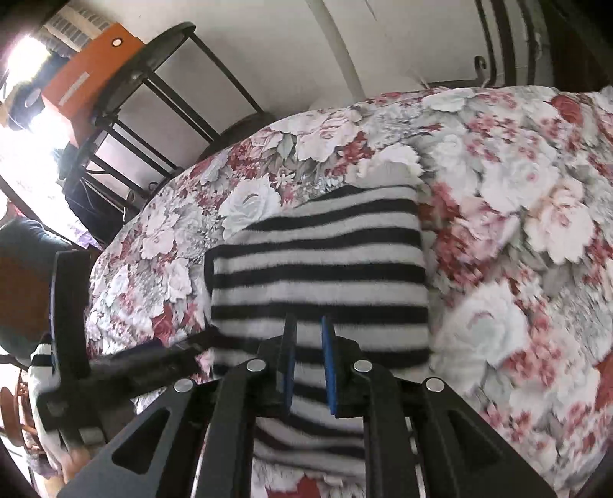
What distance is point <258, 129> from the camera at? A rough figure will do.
58 cm
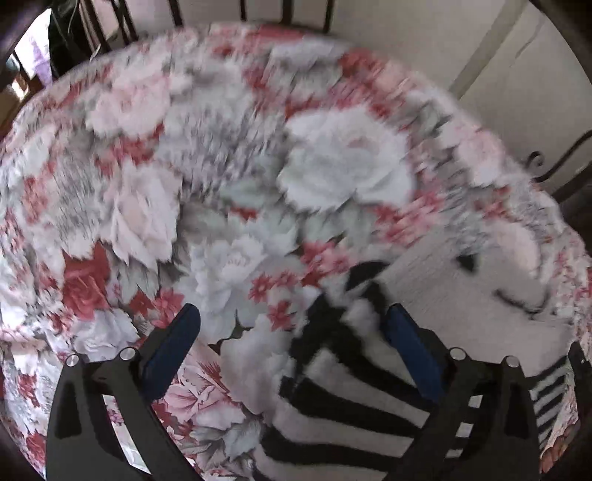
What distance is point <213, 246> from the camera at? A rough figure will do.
13 cm
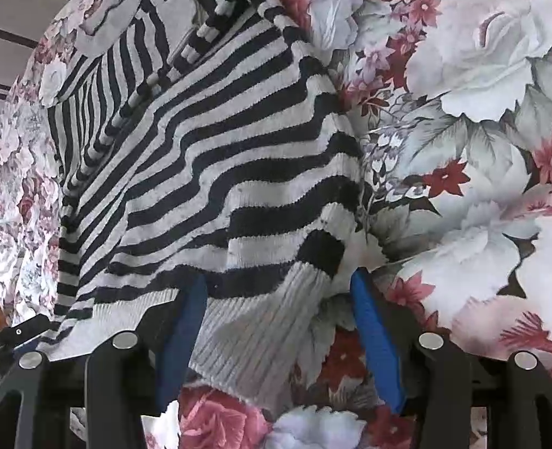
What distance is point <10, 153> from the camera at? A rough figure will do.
48 cm
